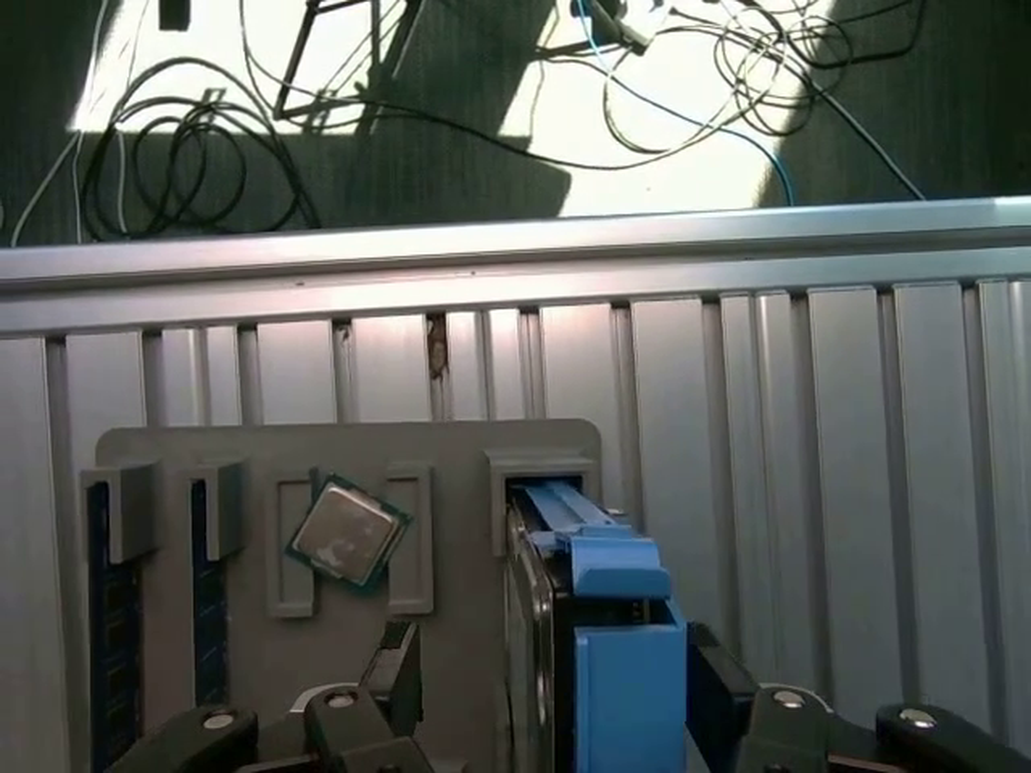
Verify: width of the square chip > 2 cm? Answer yes or no.
Yes
depth of the grey tray
I need it in centimetres.
25.8 cm
Which is more close to camera, the disk or the ribbed metal table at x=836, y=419?
The disk
